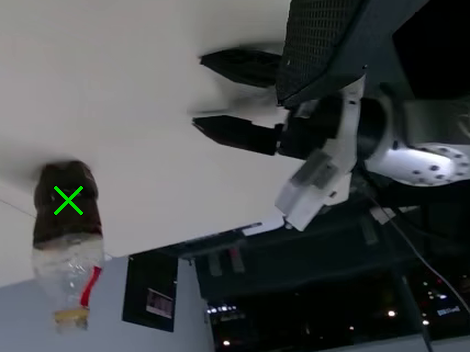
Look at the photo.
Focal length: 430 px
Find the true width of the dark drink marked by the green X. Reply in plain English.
It's about 6.8 centimetres across.
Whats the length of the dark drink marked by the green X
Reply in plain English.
15.4 centimetres, roughly.
